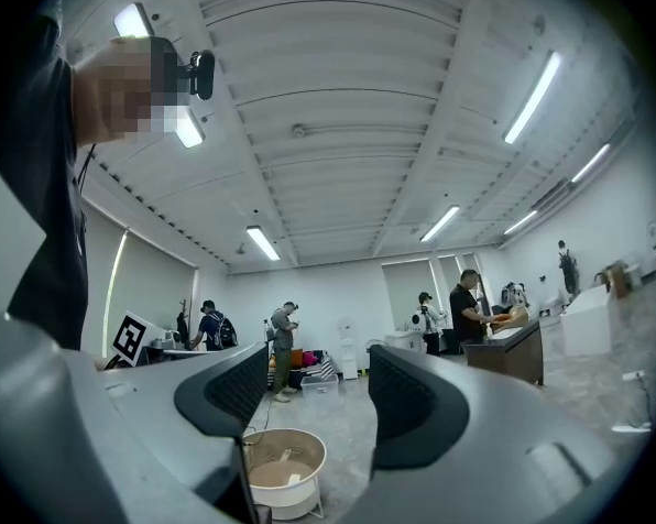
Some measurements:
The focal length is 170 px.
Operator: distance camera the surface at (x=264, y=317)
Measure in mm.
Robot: 3576 mm
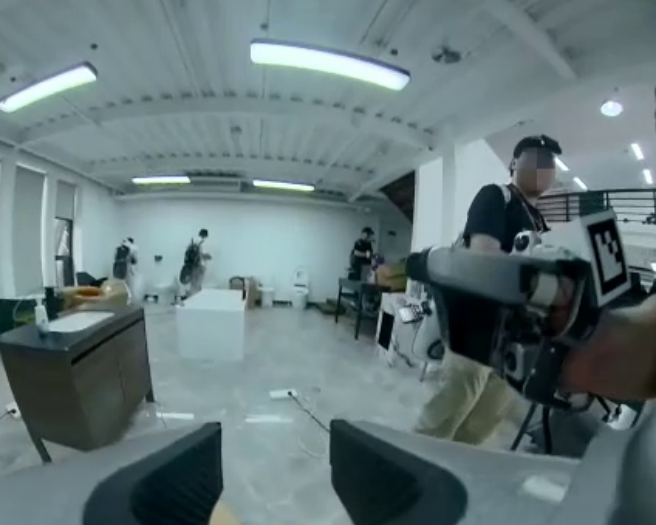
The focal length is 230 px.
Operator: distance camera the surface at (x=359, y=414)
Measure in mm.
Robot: 1571 mm
